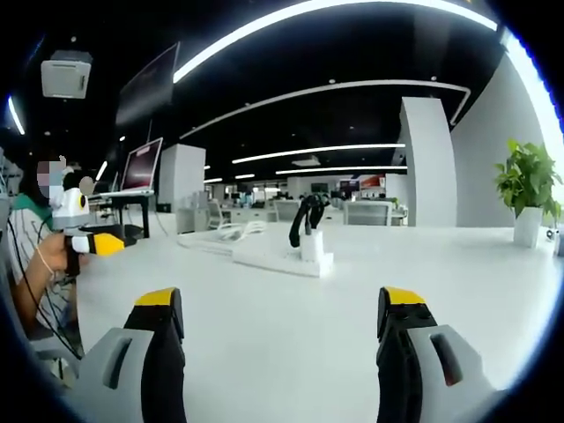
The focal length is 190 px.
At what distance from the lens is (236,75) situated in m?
2.140

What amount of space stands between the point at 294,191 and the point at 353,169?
1.807 metres

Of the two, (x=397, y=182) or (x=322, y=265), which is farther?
(x=397, y=182)

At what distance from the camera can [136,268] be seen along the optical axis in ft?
0.935

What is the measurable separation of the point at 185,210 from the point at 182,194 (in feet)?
1.341

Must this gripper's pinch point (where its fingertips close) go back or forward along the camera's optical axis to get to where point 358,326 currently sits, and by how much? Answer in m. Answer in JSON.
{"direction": "forward", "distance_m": 0.030}

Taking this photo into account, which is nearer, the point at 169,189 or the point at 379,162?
the point at 169,189

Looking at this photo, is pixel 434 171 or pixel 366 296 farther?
pixel 434 171

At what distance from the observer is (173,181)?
406.9cm

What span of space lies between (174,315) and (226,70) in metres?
2.892

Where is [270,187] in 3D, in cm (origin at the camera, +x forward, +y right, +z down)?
(509.3, -28.9, -63.1)

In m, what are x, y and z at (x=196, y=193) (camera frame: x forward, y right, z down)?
(3.996, -1.972, -0.390)

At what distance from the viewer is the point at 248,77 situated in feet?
7.287

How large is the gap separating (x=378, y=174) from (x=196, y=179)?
16.953ft

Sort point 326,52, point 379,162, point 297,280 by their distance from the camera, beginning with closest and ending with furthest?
point 297,280, point 326,52, point 379,162

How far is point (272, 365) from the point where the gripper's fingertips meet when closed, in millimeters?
74

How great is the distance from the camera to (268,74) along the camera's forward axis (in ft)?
7.094

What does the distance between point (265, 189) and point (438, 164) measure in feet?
13.651

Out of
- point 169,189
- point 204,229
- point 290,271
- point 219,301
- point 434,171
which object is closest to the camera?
point 219,301

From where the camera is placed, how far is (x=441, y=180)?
1853 mm

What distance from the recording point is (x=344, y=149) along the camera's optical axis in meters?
4.642

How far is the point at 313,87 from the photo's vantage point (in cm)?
241.4

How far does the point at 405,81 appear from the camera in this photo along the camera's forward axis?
1.725m

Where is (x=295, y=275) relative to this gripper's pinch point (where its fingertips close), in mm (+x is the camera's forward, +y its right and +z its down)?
(193, 14, 61)

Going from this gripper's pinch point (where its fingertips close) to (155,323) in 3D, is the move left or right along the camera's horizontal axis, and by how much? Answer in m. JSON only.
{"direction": "left", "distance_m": 0.069}

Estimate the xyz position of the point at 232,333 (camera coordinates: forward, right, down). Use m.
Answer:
(0.153, -0.049, 0.123)

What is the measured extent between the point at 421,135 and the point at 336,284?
2.794m
